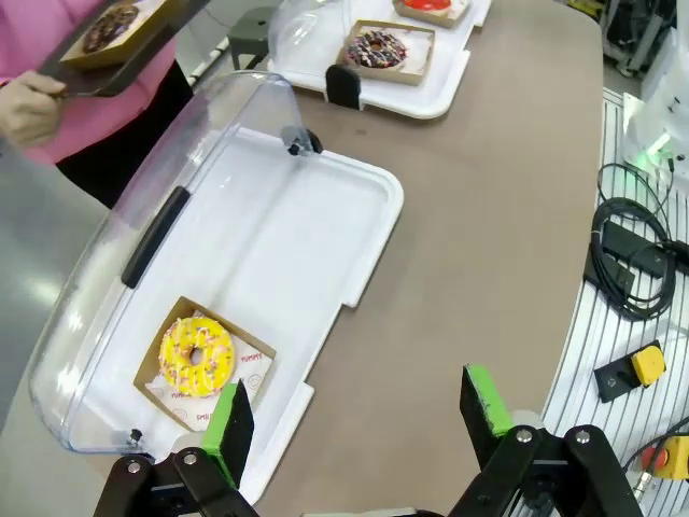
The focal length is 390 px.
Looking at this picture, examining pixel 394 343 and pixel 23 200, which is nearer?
pixel 394 343

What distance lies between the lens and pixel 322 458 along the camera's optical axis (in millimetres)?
395

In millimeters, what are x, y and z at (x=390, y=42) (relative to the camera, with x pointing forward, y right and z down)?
(563, 76, -360)

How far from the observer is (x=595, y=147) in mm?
509

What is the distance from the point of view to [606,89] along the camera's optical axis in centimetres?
75.4

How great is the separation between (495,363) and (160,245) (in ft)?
1.212

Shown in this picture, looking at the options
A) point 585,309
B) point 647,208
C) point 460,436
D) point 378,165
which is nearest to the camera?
point 460,436

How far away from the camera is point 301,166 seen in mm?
524

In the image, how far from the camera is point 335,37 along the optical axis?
62.3 cm

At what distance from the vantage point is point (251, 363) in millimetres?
434

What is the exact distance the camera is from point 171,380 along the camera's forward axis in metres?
0.404

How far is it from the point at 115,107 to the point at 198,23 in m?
2.032

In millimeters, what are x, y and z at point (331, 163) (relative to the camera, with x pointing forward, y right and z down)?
(502, -17, -132)

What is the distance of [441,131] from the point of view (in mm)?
535

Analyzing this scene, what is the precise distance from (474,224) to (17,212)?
8.296 ft

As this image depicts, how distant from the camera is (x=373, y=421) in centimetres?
40.6

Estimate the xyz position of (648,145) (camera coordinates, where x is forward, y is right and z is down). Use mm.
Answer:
(618, 647, -249)

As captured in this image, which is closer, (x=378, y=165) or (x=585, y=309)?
(x=378, y=165)

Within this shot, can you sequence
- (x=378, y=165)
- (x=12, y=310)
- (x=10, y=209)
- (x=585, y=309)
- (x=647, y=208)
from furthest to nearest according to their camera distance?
(x=10, y=209)
(x=12, y=310)
(x=647, y=208)
(x=585, y=309)
(x=378, y=165)

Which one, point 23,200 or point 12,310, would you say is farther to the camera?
point 23,200

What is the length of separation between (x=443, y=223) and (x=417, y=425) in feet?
0.816

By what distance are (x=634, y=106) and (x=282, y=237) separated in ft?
2.904

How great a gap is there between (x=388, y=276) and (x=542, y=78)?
459 mm
